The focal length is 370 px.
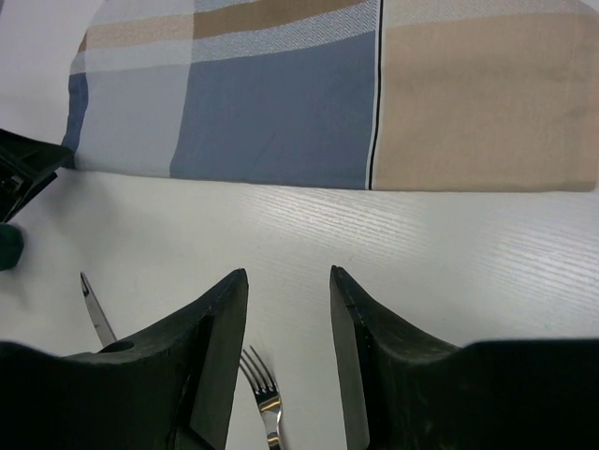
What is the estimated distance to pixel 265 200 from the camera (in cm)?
33.4

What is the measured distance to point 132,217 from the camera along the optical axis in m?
0.402

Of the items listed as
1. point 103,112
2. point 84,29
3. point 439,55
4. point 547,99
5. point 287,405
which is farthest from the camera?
point 84,29

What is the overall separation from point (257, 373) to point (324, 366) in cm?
6.2

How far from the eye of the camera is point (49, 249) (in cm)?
45.5

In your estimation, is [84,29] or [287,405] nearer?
[287,405]

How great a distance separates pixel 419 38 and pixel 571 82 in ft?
0.359

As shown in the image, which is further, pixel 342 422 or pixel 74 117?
pixel 74 117

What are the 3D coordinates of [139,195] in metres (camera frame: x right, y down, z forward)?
(-0.175, -0.035, 0.400)

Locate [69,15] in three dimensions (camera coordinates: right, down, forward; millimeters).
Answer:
(-316, -289, 498)

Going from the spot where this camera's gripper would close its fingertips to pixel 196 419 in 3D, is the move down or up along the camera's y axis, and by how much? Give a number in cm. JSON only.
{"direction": "down", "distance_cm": 2.0}

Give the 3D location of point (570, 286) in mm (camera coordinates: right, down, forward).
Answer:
(173, 38, 235)

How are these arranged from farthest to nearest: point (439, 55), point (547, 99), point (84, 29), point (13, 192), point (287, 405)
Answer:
point (84, 29)
point (13, 192)
point (287, 405)
point (439, 55)
point (547, 99)

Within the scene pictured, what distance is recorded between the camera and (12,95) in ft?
1.743

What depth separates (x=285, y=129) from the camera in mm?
332

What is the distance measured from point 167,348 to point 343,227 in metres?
0.239

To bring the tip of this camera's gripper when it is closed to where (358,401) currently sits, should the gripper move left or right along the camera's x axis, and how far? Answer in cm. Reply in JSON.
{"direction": "right", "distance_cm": 1.7}

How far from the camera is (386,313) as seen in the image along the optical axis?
0.097 meters

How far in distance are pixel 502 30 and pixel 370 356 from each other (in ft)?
0.944

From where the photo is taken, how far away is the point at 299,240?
31.7 centimetres

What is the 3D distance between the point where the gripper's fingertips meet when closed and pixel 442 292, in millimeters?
160

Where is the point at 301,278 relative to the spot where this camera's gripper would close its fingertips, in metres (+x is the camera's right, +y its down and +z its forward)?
(0.006, 0.024, 0.163)

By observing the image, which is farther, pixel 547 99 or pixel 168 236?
pixel 168 236

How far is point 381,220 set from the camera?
290 mm

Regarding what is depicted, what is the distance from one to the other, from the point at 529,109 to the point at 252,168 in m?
0.224

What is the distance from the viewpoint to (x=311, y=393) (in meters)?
0.299

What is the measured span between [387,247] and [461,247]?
0.053 m
